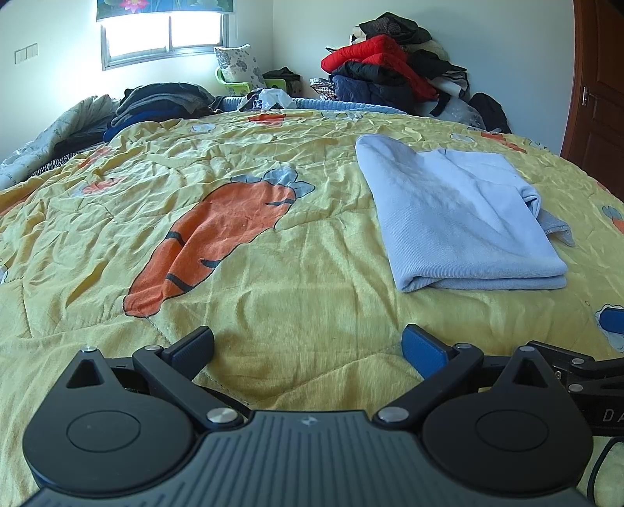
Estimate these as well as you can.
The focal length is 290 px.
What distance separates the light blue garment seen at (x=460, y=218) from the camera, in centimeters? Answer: 19.4
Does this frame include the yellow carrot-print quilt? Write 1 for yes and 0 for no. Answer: 1
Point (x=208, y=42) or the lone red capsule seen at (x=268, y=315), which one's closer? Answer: Not found
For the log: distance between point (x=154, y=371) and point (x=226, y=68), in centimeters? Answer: 226.9
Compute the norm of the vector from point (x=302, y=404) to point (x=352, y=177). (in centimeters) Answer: 24.8
